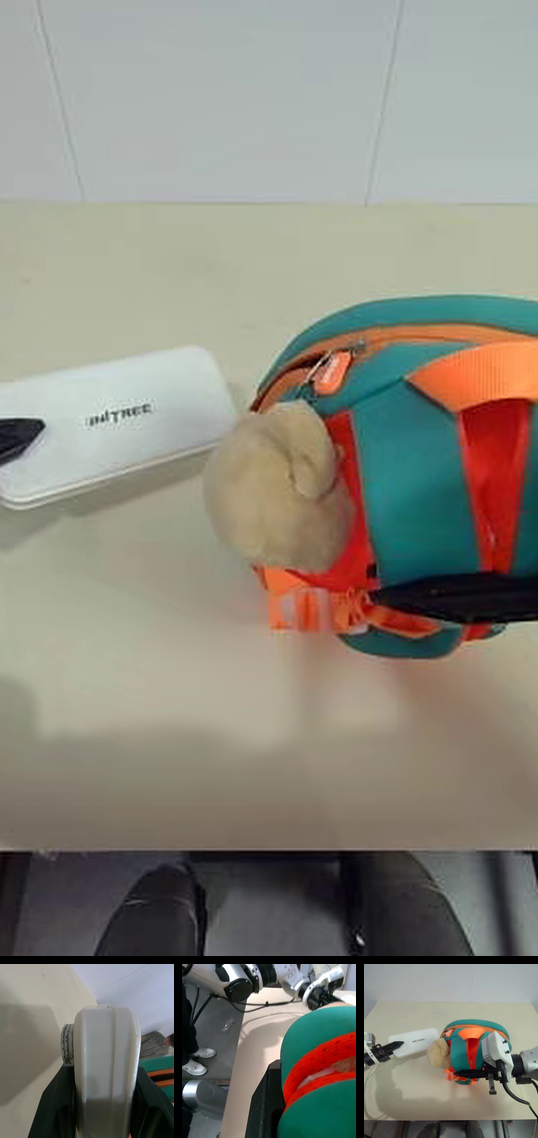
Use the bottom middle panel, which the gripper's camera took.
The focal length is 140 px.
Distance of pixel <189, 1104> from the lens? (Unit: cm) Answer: 33.1 cm
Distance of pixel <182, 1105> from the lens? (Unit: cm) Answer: 32.4 cm
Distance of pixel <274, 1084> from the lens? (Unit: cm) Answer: 6.4 cm
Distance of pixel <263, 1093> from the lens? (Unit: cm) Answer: 6.3 cm
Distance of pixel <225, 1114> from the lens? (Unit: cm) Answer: 27.6 cm
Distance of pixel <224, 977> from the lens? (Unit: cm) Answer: 27.8 cm
